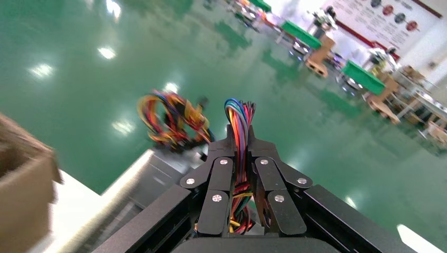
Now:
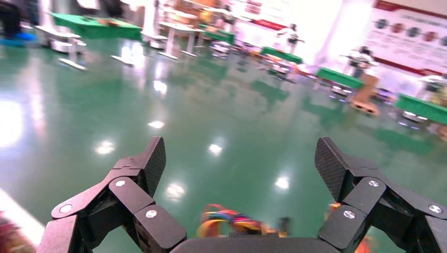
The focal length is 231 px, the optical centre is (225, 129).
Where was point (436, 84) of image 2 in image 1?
[379, 57]
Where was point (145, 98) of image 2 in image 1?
[95, 18]
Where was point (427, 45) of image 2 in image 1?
[383, 18]
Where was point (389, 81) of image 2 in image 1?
[344, 47]
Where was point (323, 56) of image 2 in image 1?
[292, 9]
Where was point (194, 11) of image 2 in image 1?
out of view
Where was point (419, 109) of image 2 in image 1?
[360, 78]
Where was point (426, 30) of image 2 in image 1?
[386, 3]
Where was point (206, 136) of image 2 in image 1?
[163, 71]
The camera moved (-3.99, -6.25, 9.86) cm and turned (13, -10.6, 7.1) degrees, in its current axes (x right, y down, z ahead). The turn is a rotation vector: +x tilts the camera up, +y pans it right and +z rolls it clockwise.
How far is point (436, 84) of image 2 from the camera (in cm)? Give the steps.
In image 1: (379, 57)
Lens distortion: small
Without the rotation = (379, 57) rotated by (-13, 10.6, -7.1) degrees = (430, 83)
Disparity in x = 430 − 436 = -6 px, too small to triangulate
Depth ≈ 466.2 cm
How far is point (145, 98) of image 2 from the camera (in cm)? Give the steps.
In image 1: (95, 18)
Lens distortion: small
Without the rotation = (95, 18) rotated by (-13, 10.6, -7.1) degrees = (145, 95)
Disparity in y = 95 − 98 = -3 px, too small to triangulate
Depth ≈ 266.5 cm
